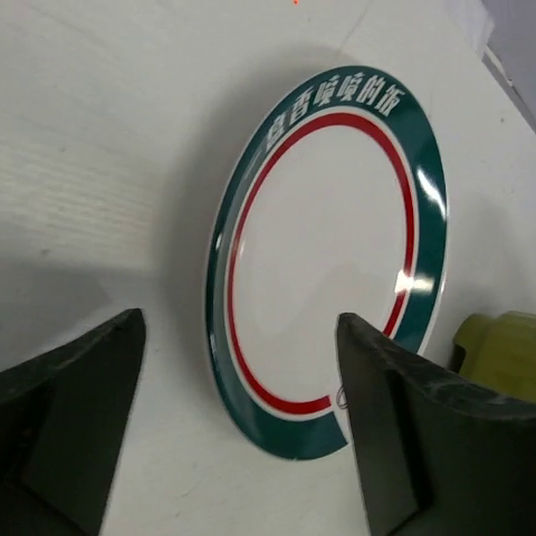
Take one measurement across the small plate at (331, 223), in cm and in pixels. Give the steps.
True size ≈ 18.8 cm
Edges: (304, 458), (348, 66)
Size in pixels = √((348 − 304)² + (458 − 66)²) = 394 px
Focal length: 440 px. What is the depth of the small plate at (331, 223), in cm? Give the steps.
Distance = focal length × true size / size in pixels = 440 × 18.8 / 394 = 21.0 cm
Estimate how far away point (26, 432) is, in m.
0.07
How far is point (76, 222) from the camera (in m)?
0.14
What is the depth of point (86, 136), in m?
0.14
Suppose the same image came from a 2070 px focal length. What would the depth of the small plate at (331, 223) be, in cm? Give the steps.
Distance = focal length × true size / size in pixels = 2070 × 18.8 / 394 = 98.8 cm
